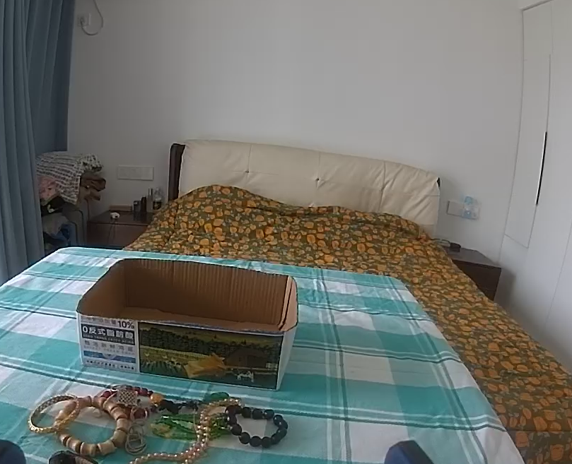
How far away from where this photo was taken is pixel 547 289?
2354 mm

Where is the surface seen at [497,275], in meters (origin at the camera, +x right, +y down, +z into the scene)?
(1.446, 0.225, 2.701)

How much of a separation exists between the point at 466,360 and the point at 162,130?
2.32 metres

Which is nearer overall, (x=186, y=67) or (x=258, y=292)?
(x=258, y=292)

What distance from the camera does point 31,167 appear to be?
1989 millimetres

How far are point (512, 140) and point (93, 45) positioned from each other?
9.895 feet

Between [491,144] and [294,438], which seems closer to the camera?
[294,438]

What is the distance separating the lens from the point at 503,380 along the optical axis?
119.4 centimetres

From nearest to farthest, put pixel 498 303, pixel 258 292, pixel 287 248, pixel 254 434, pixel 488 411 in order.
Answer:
pixel 254 434, pixel 488 411, pixel 258 292, pixel 287 248, pixel 498 303

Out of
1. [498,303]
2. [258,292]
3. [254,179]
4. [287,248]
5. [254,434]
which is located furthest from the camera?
[498,303]

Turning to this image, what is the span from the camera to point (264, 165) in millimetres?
2693

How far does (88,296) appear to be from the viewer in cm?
57.5

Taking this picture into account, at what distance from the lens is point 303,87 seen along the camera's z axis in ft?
9.04

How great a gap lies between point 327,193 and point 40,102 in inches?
75.04

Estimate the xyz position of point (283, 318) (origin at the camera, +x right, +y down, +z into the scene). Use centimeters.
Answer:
(-0.3, 14.1, 69.9)

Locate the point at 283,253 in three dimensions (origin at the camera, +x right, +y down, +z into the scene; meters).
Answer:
(-0.014, 0.107, 2.206)

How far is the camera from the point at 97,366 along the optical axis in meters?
0.53

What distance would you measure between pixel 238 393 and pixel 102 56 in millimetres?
2840

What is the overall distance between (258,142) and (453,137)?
1.35 metres

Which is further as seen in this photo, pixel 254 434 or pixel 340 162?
pixel 340 162

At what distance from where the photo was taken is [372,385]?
0.58 meters

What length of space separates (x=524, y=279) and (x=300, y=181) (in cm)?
165.2

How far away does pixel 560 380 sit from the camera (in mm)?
1219
